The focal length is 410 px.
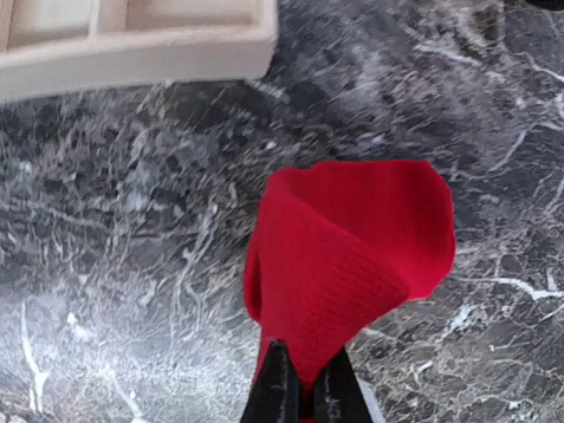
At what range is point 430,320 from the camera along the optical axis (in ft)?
0.75

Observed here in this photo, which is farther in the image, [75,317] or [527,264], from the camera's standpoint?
[527,264]

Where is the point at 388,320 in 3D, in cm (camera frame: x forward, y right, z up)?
(22.4, 6.2, -6.4)

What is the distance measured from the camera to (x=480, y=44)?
0.23m

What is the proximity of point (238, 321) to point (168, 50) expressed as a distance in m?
0.14

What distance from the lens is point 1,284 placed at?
7.63 inches

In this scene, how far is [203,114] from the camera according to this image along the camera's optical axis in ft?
0.68

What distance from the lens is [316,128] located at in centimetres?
21.7

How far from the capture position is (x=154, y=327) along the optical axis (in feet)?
0.68

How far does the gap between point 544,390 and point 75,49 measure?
36.8 centimetres

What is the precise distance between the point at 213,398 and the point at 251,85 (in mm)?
176

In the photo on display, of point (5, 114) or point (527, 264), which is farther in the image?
point (527, 264)

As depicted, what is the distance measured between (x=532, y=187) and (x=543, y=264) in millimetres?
55

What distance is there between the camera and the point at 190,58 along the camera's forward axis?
17.6 cm

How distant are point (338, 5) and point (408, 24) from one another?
4.5 cm

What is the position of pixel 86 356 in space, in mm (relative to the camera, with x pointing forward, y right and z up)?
(202, -111, -81)

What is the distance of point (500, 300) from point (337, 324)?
204 millimetres

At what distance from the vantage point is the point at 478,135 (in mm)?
231

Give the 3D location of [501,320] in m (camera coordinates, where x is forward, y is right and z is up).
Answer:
(0.236, 0.146, -0.073)

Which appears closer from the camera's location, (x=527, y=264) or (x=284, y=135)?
(x=284, y=135)

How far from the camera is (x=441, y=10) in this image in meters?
0.23
